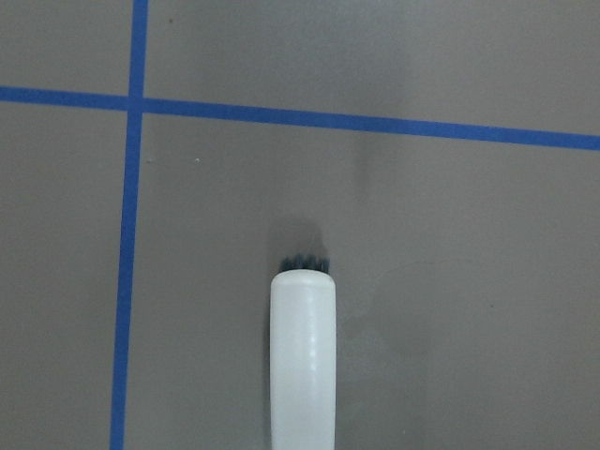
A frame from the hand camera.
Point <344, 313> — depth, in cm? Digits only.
30.4
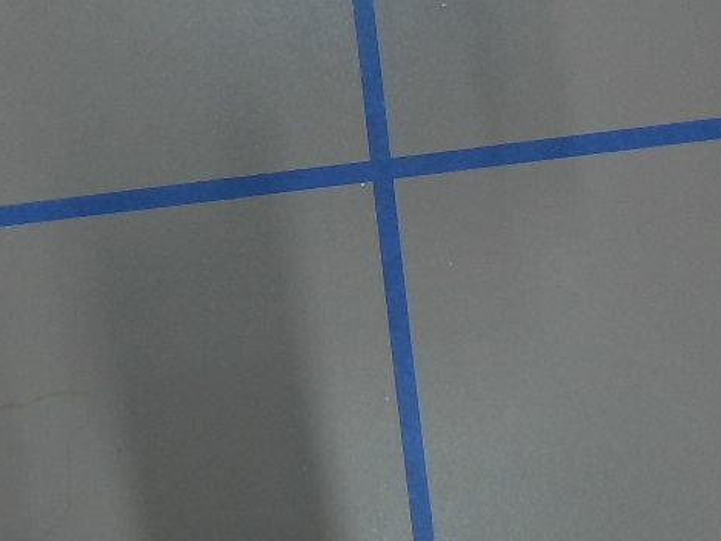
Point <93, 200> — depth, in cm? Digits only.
34.5
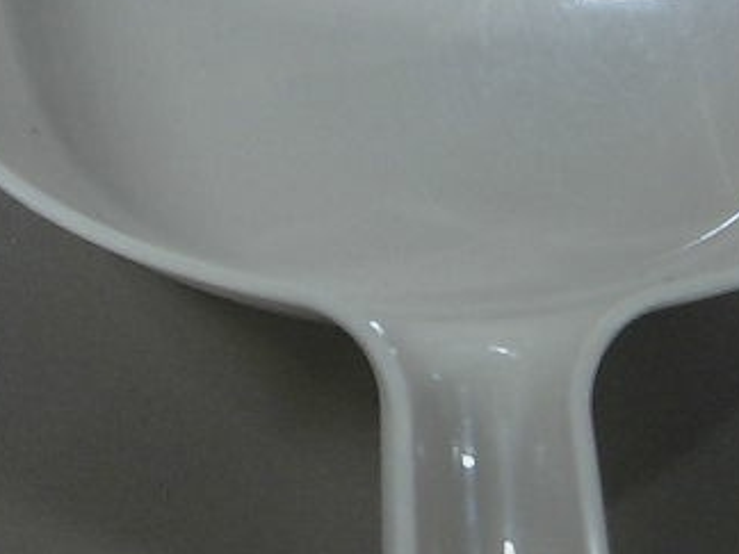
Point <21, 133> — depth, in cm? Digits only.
21.6
